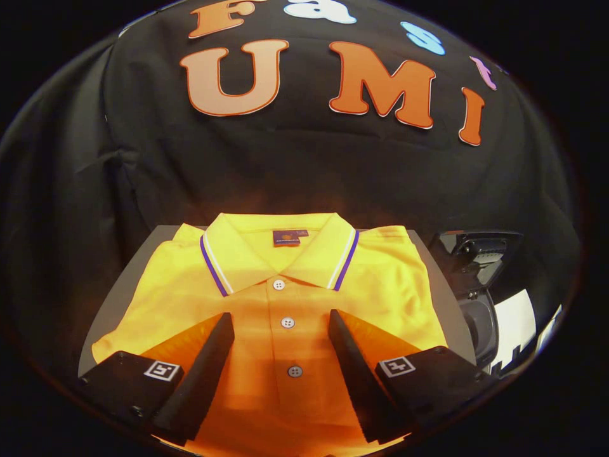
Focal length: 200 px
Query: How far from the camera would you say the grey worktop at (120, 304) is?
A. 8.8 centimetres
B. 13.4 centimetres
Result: B.
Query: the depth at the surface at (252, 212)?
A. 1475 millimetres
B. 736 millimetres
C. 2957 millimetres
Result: B.
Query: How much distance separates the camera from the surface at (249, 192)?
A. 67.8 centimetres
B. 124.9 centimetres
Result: A.
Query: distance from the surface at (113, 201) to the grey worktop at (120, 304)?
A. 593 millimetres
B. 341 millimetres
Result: A.
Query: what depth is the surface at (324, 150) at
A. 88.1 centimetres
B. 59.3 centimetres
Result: B.
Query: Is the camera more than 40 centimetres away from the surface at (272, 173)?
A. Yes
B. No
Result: A.
